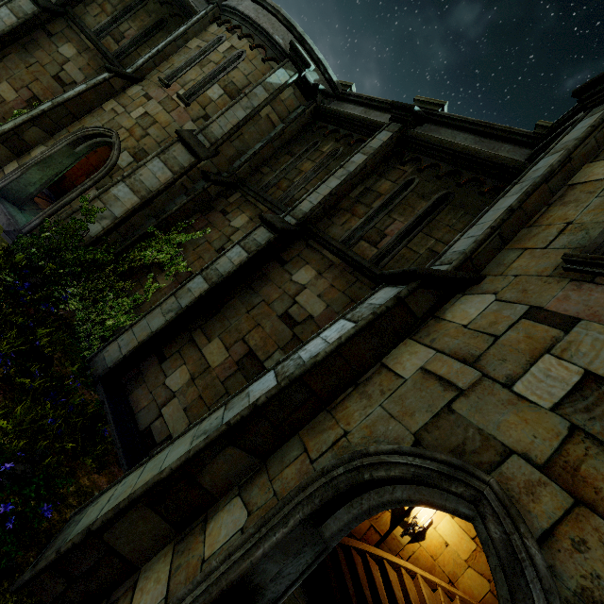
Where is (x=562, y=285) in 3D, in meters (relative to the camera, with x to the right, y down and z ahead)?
(2.52, -0.16, 2.92)

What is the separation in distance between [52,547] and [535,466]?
15.6 feet

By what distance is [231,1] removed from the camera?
10.1 meters

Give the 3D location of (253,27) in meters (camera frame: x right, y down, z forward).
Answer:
(-1.55, -8.76, 9.65)

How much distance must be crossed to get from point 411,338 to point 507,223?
1990 millimetres

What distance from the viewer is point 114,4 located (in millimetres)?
11266

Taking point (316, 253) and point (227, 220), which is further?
point (227, 220)

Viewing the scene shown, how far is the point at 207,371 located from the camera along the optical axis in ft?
20.3

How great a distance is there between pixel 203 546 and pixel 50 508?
2271mm

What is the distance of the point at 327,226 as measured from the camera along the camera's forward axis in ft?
24.8

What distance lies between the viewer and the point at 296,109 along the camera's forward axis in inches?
391

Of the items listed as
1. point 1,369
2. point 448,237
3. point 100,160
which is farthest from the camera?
point 100,160

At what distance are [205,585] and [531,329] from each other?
11.9 ft

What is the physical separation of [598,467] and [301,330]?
463 centimetres

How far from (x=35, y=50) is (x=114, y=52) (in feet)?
8.35

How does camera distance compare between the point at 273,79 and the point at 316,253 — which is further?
the point at 273,79

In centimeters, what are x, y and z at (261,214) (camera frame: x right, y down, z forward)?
(-97, -211, 730)

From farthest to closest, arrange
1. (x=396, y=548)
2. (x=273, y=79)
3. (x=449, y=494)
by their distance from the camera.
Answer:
(x=273, y=79), (x=396, y=548), (x=449, y=494)

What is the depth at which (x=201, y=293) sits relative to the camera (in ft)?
22.1

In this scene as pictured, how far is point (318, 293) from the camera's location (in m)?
6.50

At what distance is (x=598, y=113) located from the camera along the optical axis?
4363mm

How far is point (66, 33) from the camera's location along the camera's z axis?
11.0 metres

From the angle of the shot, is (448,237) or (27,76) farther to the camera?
(27,76)
